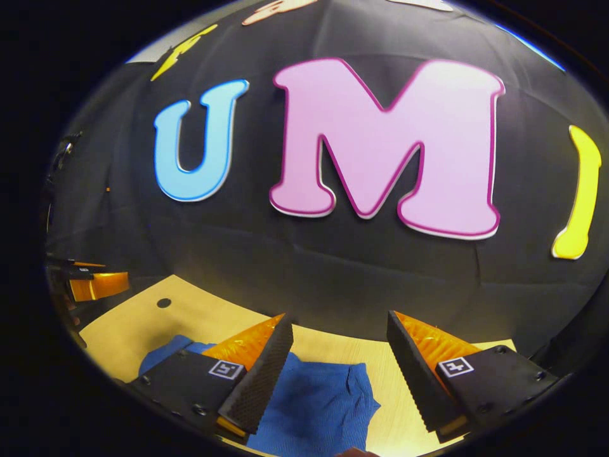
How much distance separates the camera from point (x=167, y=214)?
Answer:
52.9 cm.
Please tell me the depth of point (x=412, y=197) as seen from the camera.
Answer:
25.3 cm.
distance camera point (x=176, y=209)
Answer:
49.6 cm.
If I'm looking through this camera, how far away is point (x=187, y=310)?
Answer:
48.3 cm.
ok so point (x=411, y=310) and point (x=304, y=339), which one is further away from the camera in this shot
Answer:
Point (x=304, y=339).
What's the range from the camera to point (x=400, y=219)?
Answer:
27.4 cm.
